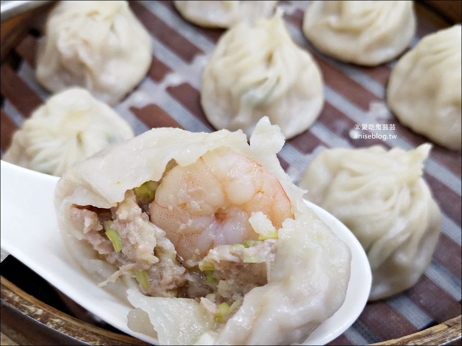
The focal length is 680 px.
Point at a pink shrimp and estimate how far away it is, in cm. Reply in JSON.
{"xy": [216, 202], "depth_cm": 12.9}
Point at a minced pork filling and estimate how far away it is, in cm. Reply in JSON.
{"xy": [163, 259], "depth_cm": 13.2}
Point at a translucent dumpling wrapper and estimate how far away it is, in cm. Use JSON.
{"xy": [380, 209], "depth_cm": 19.5}
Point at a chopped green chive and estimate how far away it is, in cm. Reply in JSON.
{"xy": [112, 236], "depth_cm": 13.2}
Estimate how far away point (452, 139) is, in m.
0.232
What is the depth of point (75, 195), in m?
0.132
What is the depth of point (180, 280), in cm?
13.2
